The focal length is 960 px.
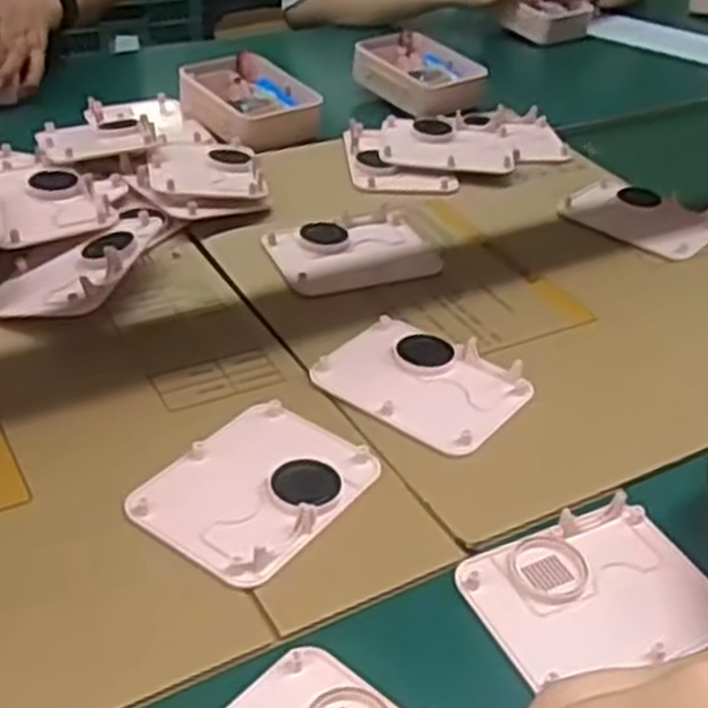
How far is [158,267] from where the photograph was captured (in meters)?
0.741

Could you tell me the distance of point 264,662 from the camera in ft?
1.498

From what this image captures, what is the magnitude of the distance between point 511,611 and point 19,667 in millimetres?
242

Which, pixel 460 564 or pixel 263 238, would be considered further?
pixel 263 238

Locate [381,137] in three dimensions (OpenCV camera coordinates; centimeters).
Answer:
(2.7, -20.9, 92.2)

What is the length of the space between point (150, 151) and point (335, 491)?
412mm

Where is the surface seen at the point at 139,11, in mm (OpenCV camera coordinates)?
(-590, -944, 2624)

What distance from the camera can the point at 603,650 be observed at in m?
0.477

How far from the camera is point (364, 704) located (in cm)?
44.1

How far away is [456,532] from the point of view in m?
0.531

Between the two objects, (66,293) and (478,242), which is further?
(478,242)

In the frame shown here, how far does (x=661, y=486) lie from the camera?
0.563m

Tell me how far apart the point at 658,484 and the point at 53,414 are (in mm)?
366

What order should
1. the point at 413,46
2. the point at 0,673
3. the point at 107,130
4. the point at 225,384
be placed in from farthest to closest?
the point at 413,46
the point at 107,130
the point at 225,384
the point at 0,673

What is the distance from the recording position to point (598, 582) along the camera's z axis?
51.4 centimetres

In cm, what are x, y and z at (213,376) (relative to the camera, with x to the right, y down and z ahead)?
(-9.3, 1.5, 63.3)

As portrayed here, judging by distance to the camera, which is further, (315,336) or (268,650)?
(315,336)

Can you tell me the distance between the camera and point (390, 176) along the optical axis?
2.871 ft

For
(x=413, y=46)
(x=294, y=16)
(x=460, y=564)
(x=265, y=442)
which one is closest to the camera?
(x=460, y=564)

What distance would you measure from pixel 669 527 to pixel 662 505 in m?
0.015

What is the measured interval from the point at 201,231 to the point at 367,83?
0.370 metres

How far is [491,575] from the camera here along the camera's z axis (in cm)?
51.1

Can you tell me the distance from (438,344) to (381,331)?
1.67 inches
